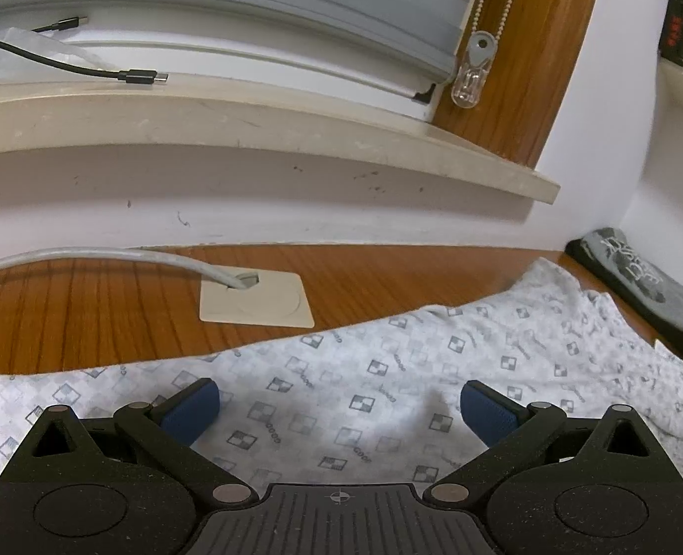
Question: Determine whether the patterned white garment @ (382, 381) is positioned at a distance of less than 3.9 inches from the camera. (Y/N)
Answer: N

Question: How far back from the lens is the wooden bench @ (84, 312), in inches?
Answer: 6.6 inches

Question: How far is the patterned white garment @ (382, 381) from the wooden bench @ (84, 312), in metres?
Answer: 0.164 metres

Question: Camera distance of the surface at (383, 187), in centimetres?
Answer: 31.2 centimetres

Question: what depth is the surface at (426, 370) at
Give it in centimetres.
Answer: 19.4 centimetres

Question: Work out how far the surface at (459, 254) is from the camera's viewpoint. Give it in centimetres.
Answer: 39.2 centimetres

